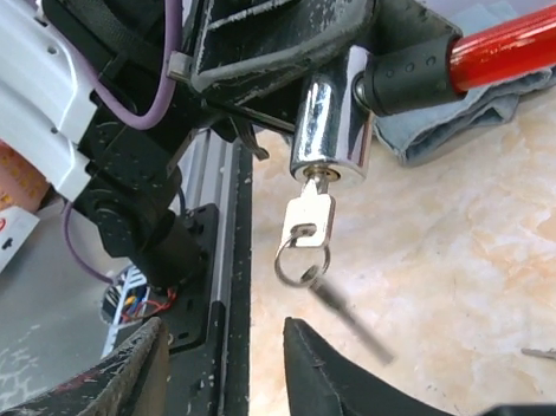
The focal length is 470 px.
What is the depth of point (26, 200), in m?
0.770
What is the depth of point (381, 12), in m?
0.151
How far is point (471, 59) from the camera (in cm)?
11.7
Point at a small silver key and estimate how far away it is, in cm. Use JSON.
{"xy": [372, 342], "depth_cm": 33.0}
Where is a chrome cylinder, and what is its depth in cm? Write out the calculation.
Position in the image: (334, 129)
Edges: (327, 174), (344, 55)
Span in pixels = √((344 - 327)² + (174 - 55)²) = 120 px
Physical span ≈ 3.6 cm
Depth = focal length · physical span / span in pixels = 470 · 3.6 / 120 = 14.1 cm
